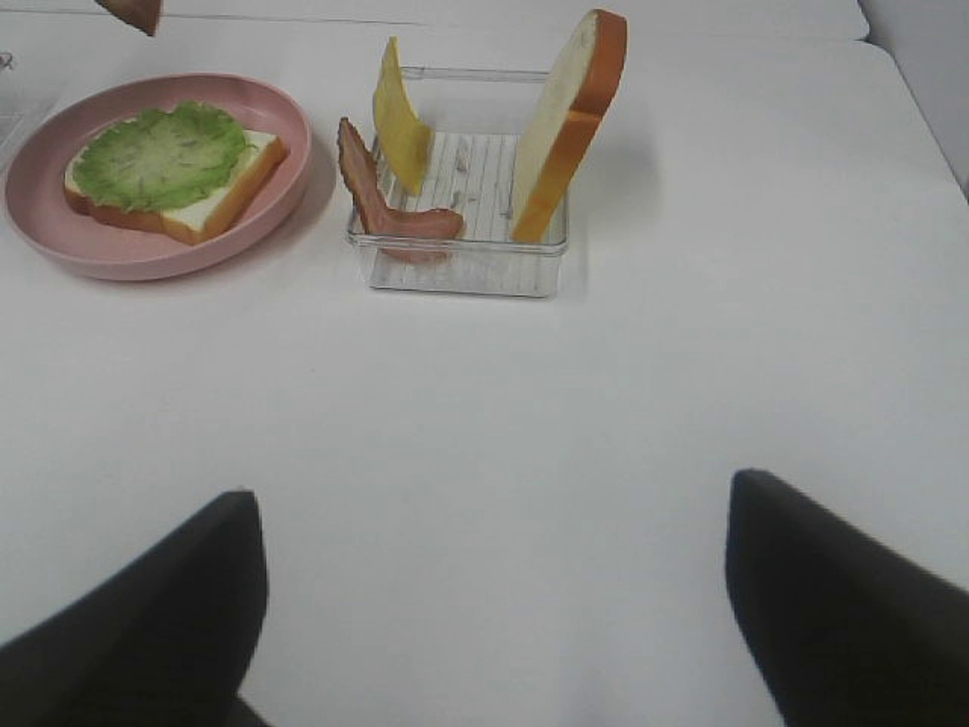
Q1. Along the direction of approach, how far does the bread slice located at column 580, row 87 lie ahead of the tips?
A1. 342 millimeters.

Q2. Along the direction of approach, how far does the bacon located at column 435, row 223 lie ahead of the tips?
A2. 391 millimeters.

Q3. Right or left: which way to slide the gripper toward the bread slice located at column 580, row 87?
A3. Right.

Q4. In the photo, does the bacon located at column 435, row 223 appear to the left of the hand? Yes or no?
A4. Yes.

